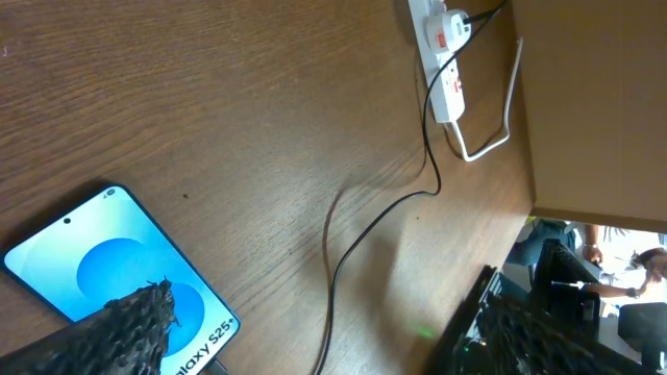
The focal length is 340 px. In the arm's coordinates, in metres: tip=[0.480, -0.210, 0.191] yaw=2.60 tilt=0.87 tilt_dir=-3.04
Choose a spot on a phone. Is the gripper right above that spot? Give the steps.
Phone: at (102, 251)
Going straight down, the gripper lands at: (144, 237)
Error right in the picture ≈ -0.025 m
Error up in the picture ≈ -0.008 m
Picture right, in the arm's axes = (cos(yaw), sin(yaw)) = (cos(2.60), sin(2.60)) = (-0.857, 0.516)
Picture up, in the arm's axes = (-sin(yaw), cos(yaw)) = (-0.516, -0.857)
Move = error right * picture right + error up * picture up = -0.025 * (-0.857, 0.516) + (-0.008) * (-0.516, -0.857) = (0.026, -0.006) m
New position = tip + move = (0.480, -0.210) + (0.026, -0.006) = (0.506, -0.216) m
Length of the move = sqrt(0.026^2 + (-0.006)^2) = 0.027 m
Lined up (within 0.02 m)? 0.027 >= 0.02, so no
